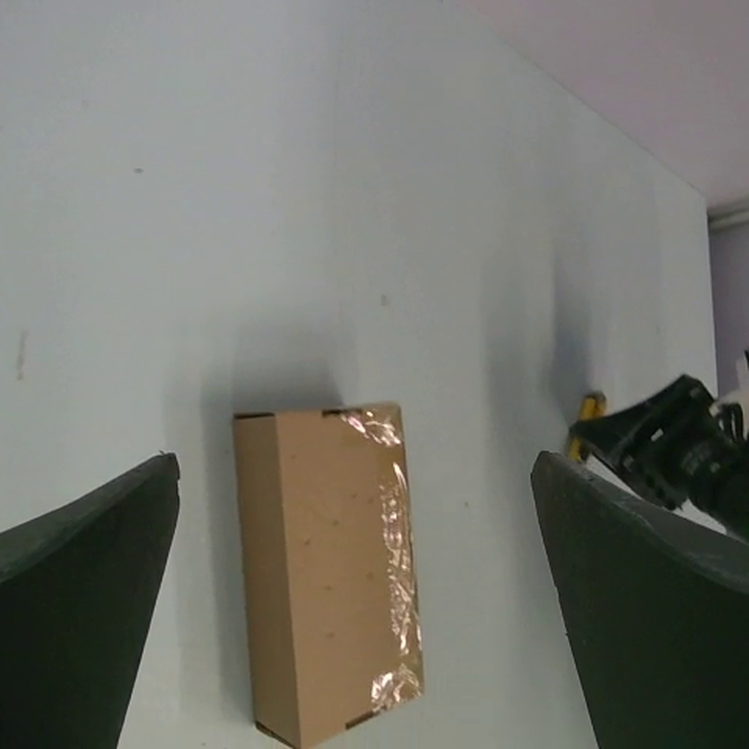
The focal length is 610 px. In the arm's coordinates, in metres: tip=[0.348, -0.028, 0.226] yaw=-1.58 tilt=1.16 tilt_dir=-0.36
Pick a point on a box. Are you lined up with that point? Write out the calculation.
Box: pixel (322, 475)
Where the gripper would land, going straight down: (99, 465)
Error right in the image ~ 0.109 m
Error up in the image ~ -0.006 m
Image right, in the arm's axes = (cos(yaw), sin(yaw)) = (cos(-1.58), sin(-1.58)) = (-0.009, -1.000)
Image up, in the arm's axes = (-sin(yaw), cos(yaw)) = (1.000, -0.009)
Move = error right * image right + error up * image up = 0.109 * (-0.009, -1.000) + (-0.006) * (1.000, -0.009) = (-0.007, -0.109) m
Goal = tip + move = (0.348, -0.028) + (-0.007, -0.109) = (0.341, -0.137) m
Distance to move = sqrt((-0.007)**2 + (-0.109)**2) = 0.109 m
Lined up (within 0.02 m)? 0.109 >= 0.02, so no
